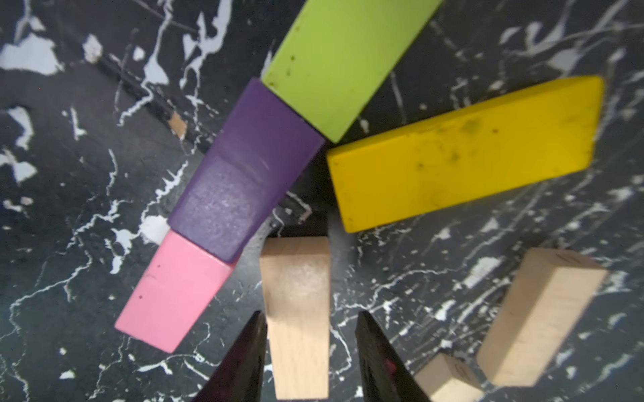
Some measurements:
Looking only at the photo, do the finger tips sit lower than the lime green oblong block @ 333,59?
Yes.
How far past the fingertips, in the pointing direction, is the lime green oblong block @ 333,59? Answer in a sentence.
In the gripper's forward direction, the gap from the tips to the lime green oblong block @ 333,59 measures 14 mm.
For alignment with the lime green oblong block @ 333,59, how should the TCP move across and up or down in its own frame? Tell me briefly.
It's 5 mm to the right and 92 mm up.
